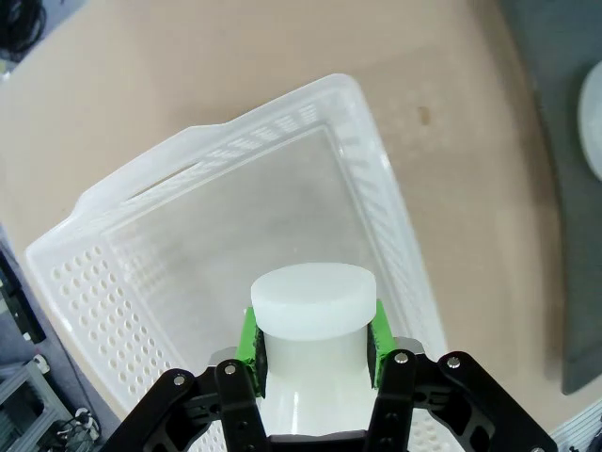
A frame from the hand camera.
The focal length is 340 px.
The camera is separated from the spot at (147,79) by 201 mm.
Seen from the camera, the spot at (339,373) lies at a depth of 124 mm.
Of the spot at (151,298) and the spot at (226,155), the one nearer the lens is the spot at (226,155).
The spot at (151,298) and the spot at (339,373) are 180 mm apart.
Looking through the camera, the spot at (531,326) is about 244 mm away.
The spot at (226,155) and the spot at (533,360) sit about 323 mm from each other.
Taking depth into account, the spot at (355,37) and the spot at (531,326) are 272 mm apart.
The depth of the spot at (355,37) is 188 mm.
